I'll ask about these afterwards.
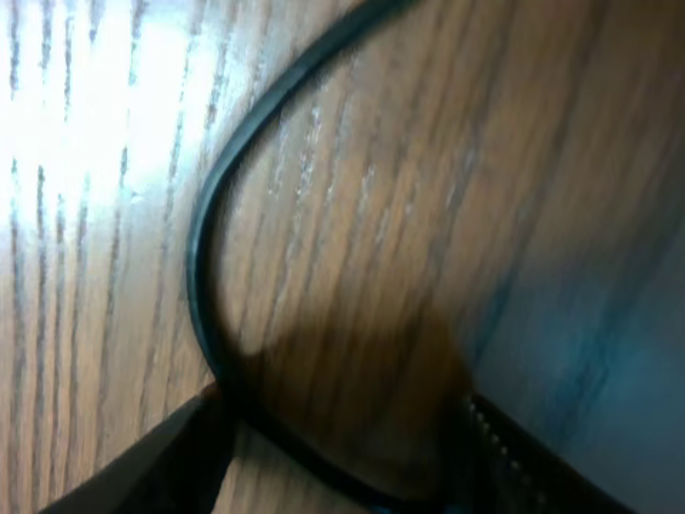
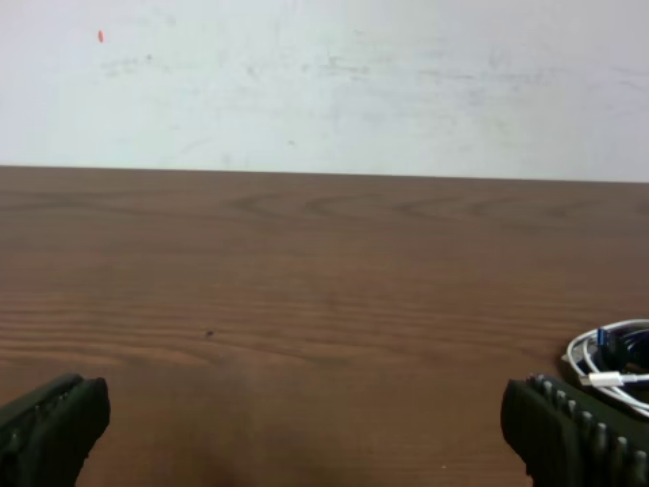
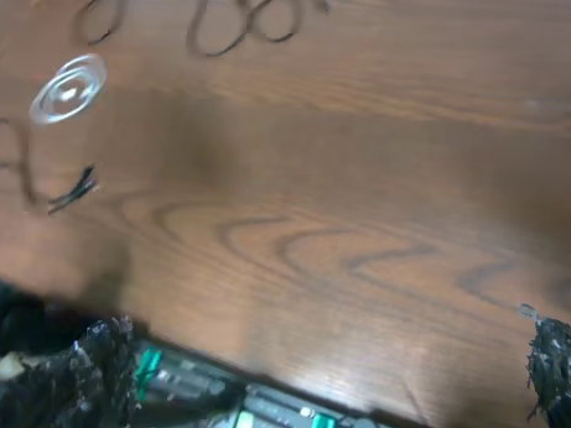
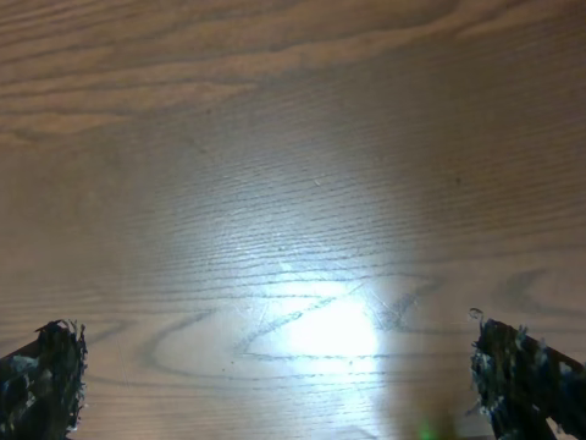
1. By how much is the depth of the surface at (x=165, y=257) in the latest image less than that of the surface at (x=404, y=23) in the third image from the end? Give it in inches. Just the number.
7.5
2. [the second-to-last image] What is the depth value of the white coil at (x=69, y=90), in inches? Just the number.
32.1
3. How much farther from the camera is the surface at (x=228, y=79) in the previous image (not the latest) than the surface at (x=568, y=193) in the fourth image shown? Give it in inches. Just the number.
15.5
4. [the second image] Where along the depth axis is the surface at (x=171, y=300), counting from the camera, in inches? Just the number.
14.4
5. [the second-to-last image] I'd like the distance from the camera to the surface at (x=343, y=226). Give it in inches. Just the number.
20.6
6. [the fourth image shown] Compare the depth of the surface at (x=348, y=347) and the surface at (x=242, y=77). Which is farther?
surface at (x=348, y=347)
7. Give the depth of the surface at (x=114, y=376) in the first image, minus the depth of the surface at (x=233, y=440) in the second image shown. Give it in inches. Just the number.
-6.8
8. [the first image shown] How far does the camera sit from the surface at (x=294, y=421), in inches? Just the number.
3.8
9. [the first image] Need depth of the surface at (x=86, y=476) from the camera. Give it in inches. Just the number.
3.9
